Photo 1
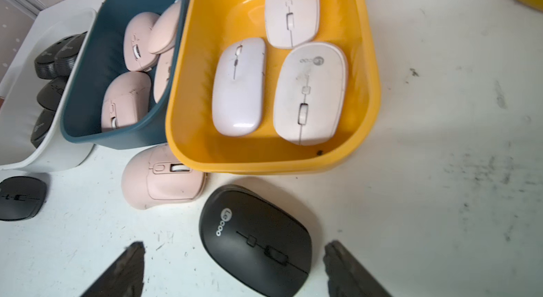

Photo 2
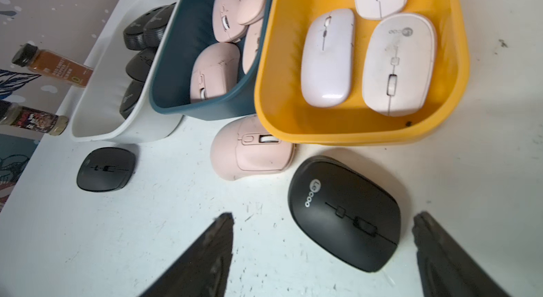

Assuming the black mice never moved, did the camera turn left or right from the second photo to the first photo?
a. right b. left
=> a.
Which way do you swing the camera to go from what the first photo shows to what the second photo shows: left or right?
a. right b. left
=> b.
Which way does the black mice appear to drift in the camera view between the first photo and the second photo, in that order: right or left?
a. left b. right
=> b.
